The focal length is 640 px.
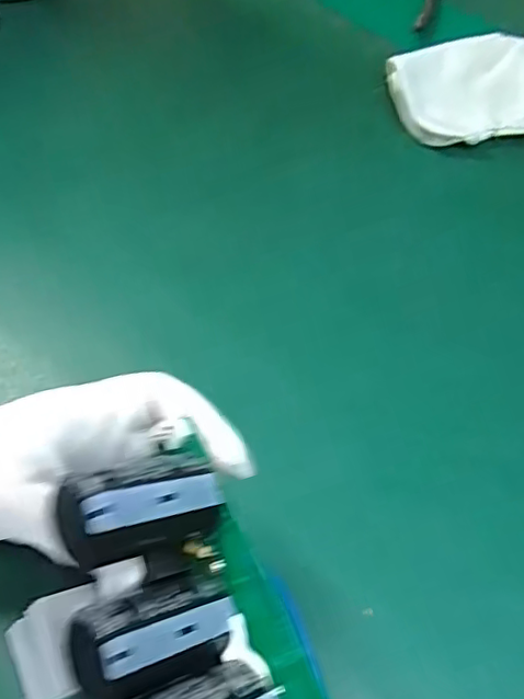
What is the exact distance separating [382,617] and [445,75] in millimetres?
373

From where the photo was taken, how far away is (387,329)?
0.401 metres

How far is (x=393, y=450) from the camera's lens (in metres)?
0.358

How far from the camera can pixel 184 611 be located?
224 mm

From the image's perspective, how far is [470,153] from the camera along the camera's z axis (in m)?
0.461

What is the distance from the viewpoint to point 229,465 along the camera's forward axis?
0.245m

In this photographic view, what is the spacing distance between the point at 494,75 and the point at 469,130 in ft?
0.160

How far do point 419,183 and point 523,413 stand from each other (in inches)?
7.13

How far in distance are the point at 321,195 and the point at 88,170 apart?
6.45 inches

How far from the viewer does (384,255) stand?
43.1cm

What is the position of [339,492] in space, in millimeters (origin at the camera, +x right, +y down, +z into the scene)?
(42, 78, 345)

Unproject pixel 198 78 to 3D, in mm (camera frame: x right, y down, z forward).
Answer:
(-47, -203, 513)

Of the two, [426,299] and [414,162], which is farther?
[414,162]

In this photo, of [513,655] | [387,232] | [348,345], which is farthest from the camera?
[387,232]

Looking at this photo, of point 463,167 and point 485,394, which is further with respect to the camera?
point 463,167

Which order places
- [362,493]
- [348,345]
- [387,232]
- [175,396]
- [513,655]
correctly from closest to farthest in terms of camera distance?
[175,396] < [513,655] < [362,493] < [348,345] < [387,232]

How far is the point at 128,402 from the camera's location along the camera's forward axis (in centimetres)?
25.9

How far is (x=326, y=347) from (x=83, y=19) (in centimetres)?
34.4

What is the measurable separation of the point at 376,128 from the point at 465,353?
19.2 cm

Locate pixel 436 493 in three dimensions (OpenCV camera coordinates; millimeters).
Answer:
(95, 78, 341)

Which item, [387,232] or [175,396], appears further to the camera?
[387,232]

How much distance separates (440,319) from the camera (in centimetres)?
39.9

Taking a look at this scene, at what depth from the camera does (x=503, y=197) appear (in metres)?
0.440
